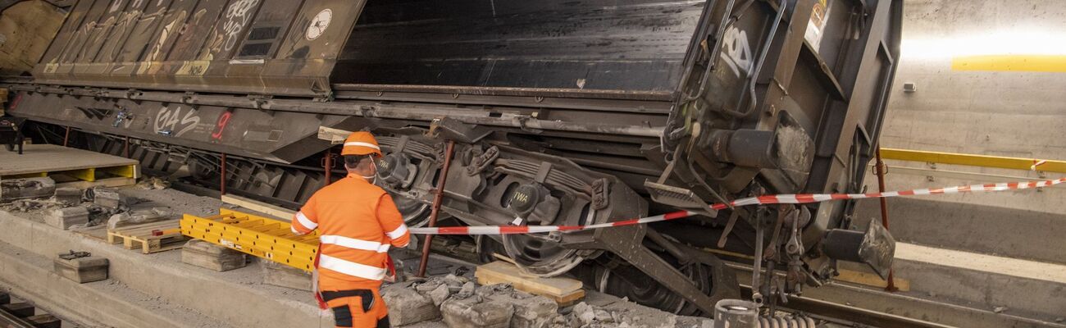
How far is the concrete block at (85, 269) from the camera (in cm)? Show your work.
Edges: (54, 271), (109, 268)
Actual size ≈ 38.5 cm
Apparent size = √((109 - 54)² + (271 - 268)²) = 55 px
Focal length ≈ 730 px
Depth = focal length · actual size / apparent size = 730 · 38.5 / 55 = 511.0 cm
